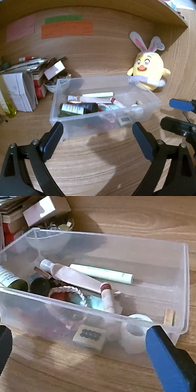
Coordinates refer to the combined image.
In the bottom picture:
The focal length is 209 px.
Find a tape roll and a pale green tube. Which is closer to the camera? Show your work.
Tape roll: at (135, 333), depth ≈ 17.4 cm
Pale green tube: at (101, 273), depth ≈ 33.0 cm
Depths: 17.4 < 33.0
Answer: tape roll
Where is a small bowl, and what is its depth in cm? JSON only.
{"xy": [47, 243], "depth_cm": 36.4}
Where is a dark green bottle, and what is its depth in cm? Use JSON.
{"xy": [5, 278], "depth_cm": 25.1}
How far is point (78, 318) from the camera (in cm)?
19.3
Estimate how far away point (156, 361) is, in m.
0.092
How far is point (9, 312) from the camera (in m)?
0.248
